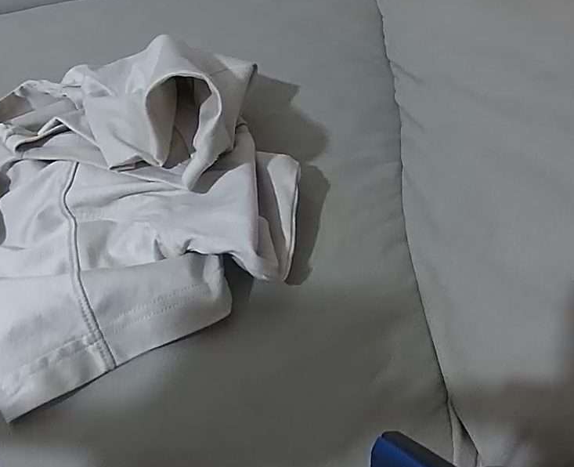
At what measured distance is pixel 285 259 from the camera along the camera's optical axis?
32.8 cm

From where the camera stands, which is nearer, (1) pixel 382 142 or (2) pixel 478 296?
(2) pixel 478 296

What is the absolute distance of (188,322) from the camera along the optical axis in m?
0.305

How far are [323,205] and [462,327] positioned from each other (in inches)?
4.74

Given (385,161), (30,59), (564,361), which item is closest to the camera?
(564,361)

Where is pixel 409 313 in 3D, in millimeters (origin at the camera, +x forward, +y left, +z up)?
(332, -72, -45)

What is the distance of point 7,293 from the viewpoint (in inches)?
12.34

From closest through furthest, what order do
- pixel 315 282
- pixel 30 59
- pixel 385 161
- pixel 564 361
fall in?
pixel 564 361 < pixel 315 282 < pixel 385 161 < pixel 30 59

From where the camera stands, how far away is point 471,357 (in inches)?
11.91

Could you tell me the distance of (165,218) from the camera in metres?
0.334

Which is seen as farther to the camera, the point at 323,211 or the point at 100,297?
the point at 323,211

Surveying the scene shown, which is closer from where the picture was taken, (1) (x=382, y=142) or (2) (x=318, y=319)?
(2) (x=318, y=319)

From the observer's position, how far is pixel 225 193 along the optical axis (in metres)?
0.339

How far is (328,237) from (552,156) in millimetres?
159

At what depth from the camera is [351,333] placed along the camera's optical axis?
12.29 inches

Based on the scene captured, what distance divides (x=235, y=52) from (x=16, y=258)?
10.73 inches

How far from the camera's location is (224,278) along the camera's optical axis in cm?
31.7

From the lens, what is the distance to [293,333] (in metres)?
0.307

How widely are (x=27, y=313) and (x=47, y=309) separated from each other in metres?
0.012

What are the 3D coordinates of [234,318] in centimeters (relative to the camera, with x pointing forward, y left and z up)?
(31.3, 2.8, -4.6)

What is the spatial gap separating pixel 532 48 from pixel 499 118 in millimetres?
83

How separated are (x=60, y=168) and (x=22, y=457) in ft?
0.655

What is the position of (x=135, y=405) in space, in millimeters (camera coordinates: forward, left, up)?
(278, 76, -86)
